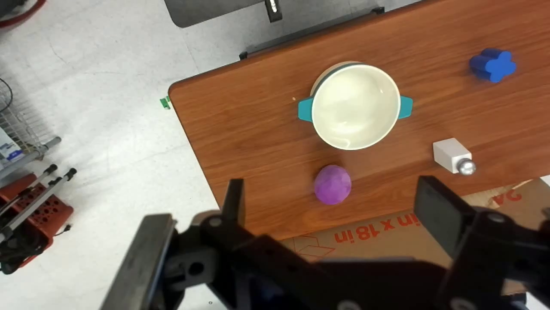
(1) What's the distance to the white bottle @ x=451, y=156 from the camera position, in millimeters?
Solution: approximately 471 mm
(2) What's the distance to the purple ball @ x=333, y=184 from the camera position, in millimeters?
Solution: approximately 533 mm
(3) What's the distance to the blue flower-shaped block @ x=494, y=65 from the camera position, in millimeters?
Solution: approximately 442 mm
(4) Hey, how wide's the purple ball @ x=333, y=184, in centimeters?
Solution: approximately 6 cm
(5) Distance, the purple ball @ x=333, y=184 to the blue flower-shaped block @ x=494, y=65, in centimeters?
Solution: approximately 29 cm
